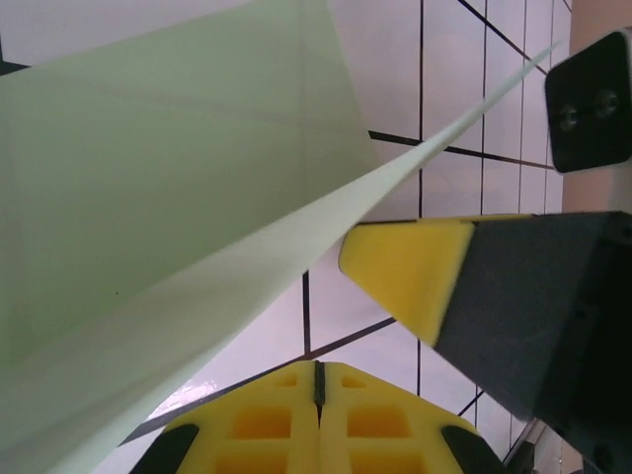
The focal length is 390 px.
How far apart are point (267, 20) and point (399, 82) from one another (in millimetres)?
93

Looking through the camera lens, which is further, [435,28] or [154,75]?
[435,28]

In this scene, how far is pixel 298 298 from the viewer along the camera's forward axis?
0.542 ft

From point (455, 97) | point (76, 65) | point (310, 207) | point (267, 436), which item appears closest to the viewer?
point (267, 436)

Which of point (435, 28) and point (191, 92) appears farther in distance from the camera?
point (435, 28)

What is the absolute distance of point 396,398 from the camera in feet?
0.24

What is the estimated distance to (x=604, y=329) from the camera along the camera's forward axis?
0.11 metres

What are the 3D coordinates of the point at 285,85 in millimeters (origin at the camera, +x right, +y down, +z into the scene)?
(-11, -60, 153)

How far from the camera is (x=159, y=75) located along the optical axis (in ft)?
0.38

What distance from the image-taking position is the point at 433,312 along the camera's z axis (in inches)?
4.10

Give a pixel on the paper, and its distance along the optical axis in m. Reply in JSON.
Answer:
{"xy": [148, 178], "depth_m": 0.116}

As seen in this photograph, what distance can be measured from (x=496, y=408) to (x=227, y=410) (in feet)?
1.24

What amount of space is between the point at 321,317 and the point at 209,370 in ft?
0.19

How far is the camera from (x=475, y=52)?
0.28 meters

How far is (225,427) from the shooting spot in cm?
6.5

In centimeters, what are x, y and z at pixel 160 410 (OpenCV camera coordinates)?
(-4.8, 5.4, 12.2)

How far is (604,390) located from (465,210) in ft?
0.64

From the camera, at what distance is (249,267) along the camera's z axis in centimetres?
13.7
